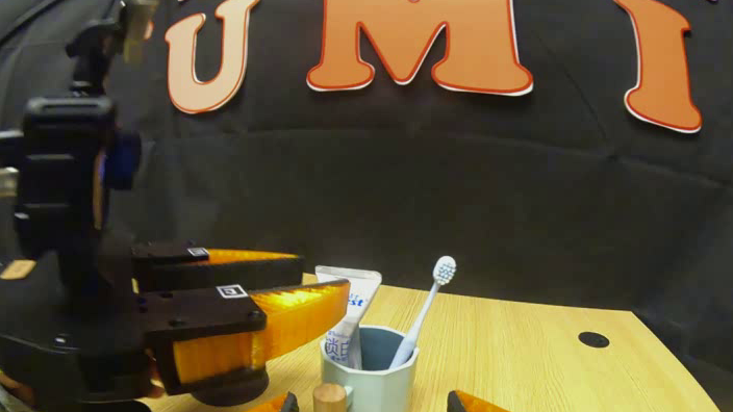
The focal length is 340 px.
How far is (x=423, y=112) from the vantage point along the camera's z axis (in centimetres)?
48.0

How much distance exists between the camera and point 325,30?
1.597ft

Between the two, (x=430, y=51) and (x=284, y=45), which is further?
(x=284, y=45)

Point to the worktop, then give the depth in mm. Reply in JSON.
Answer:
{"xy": [562, 392], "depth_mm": 245}

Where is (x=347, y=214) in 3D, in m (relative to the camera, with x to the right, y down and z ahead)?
(-0.033, 0.017, 0.576)

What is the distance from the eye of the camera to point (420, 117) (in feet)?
1.590

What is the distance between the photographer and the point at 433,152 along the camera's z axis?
0.493 metres

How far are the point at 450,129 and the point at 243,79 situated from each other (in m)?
0.395

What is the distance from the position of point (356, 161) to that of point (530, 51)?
13.35 inches

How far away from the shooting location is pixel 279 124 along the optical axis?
571 millimetres

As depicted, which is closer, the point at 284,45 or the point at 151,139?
the point at 284,45

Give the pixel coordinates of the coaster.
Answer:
(231, 391)

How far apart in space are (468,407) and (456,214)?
1.370ft

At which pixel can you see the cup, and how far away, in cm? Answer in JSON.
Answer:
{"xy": [379, 387], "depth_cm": 19.1}

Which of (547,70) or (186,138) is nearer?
(547,70)

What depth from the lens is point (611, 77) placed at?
352 mm

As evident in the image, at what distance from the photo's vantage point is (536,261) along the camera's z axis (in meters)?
0.478

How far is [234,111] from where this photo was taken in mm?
596

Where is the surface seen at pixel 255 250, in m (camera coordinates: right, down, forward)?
(-0.235, 0.101, 0.676)

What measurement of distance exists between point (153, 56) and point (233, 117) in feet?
1.199
